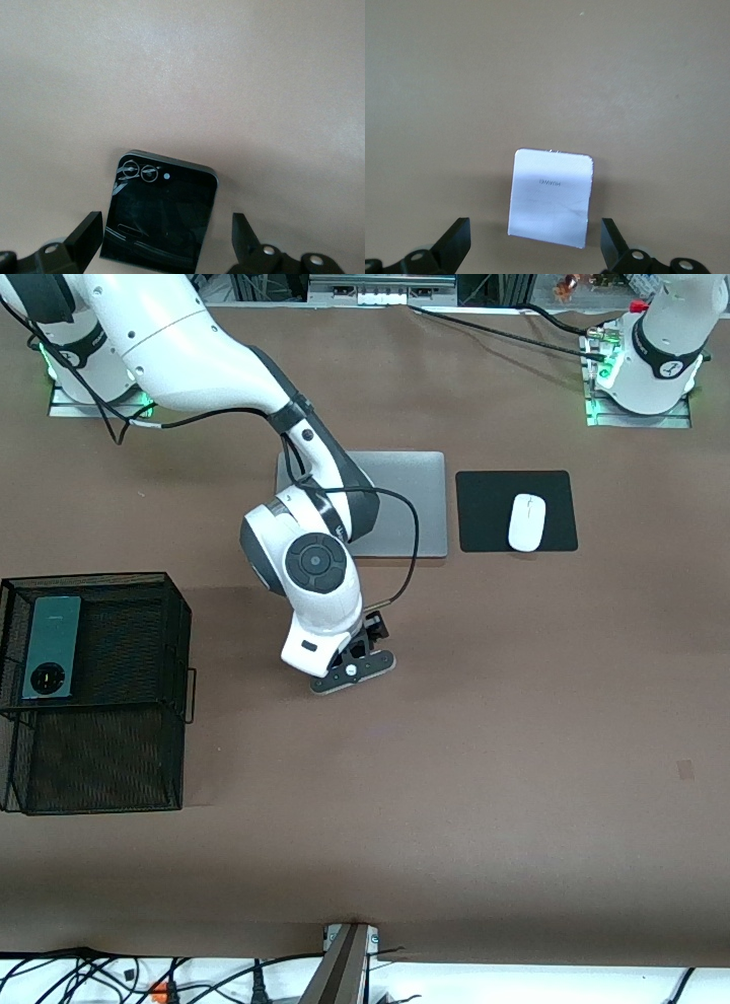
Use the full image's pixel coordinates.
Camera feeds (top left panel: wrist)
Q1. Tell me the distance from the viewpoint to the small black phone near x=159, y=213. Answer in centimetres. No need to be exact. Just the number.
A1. 16

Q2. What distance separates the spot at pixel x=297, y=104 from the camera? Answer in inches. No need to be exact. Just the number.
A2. 6

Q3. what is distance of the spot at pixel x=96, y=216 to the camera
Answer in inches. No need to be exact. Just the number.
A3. 6

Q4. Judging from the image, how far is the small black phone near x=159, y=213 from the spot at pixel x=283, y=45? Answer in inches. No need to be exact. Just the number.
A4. 6

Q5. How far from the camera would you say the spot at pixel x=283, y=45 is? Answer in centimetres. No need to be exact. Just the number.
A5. 16

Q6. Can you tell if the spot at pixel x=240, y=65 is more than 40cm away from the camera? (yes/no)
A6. no

